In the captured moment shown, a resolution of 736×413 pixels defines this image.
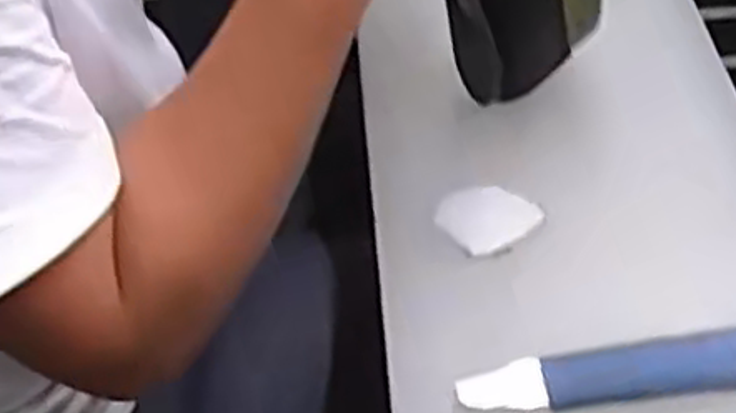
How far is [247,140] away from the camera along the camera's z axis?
1.760 feet

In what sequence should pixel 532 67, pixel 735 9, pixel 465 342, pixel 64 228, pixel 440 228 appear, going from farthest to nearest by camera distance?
pixel 735 9 > pixel 532 67 > pixel 440 228 > pixel 465 342 > pixel 64 228

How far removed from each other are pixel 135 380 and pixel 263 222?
0.311 ft

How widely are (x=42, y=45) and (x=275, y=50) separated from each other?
114mm

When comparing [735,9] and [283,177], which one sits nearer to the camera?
[283,177]

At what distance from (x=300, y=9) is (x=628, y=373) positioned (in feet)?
0.800

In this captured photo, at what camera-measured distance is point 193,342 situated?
53.7 centimetres

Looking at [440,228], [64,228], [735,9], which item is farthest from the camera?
[735,9]

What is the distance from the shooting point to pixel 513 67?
2.374ft

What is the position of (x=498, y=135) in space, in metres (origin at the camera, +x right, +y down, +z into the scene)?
(0.081, -0.044, 0.691)

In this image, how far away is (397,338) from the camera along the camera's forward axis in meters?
0.582

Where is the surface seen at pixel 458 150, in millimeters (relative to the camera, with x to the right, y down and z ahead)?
(56, -35, 689)

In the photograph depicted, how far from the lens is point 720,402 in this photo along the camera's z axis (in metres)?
0.554

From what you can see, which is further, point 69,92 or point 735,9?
point 735,9

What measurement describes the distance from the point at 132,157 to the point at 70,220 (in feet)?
0.253

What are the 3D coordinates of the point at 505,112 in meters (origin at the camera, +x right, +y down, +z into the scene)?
(0.088, -0.060, 0.709)

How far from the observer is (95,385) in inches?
20.90

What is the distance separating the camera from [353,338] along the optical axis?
30.70 inches

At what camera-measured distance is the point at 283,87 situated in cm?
53.6

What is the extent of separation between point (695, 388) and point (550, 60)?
25.6 centimetres

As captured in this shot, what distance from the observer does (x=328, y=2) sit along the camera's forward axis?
20.43 inches

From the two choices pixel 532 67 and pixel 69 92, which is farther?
pixel 532 67

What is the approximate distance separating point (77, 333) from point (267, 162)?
12.3 cm
